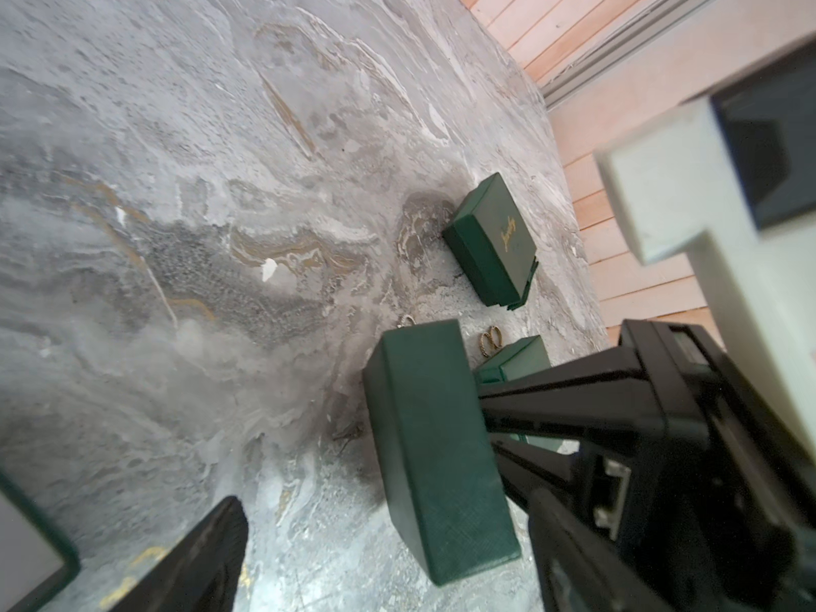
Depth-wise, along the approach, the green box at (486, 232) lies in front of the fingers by 21 centimetres.
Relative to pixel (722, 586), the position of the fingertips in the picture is higher.
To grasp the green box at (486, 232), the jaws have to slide right.
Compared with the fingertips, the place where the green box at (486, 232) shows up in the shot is higher.
